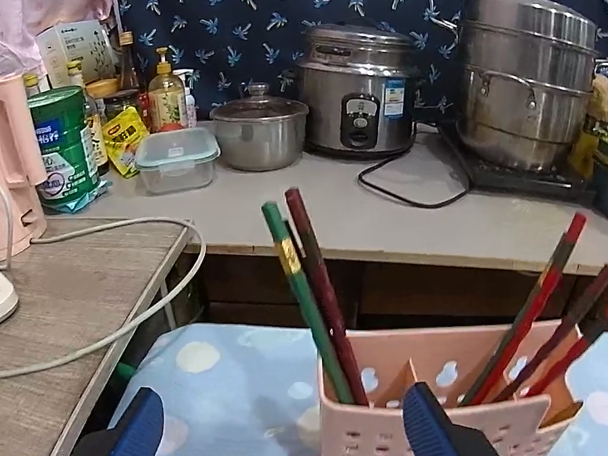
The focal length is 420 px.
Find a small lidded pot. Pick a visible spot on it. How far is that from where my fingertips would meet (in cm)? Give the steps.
Where the fingertips would meet: at (280, 386), depth ~ 13.1 cm
Small lidded pot: at (259, 130), depth ~ 70.9 cm
Ahead = object depth - fingertip depth = 70.9 - 13.1 = 57.8 cm
Right of the fingertips ~ -3.8 cm
Down from the fingertips ~ -29.8 cm
Total distance = sqrt(ahead**2 + right**2 + down**2) = sqrt(57.8**2 + (-3.8)**2 + (-29.8)**2) = 65.1 cm
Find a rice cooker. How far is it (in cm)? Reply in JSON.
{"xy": [356, 100], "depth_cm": 70.4}
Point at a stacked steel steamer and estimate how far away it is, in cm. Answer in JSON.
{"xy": [523, 83], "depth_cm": 54.6}
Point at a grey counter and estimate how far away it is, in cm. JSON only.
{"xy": [413, 217], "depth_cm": 60.2}
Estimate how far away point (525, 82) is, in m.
0.545
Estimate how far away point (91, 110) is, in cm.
74.6
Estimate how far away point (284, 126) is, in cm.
72.1
